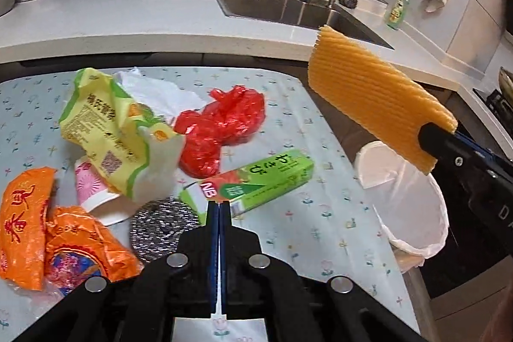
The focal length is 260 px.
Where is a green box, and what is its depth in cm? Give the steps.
Position in the image: (248, 187)
Endpoints: (241, 166), (255, 207)
Size in pixels = √((255 − 241)² + (207 − 166)²) = 43 px
True size ≈ 5.2 cm
Depth = focal length × true size ÷ size in pixels = 260 × 5.2 ÷ 43 = 31.4 cm
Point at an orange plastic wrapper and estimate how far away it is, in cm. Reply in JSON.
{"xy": [21, 222], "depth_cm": 20.0}
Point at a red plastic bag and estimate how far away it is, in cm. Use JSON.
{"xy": [236, 115], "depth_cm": 35.1}
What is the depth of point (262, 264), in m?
0.078
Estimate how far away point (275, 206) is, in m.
0.313
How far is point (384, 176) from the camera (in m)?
0.509
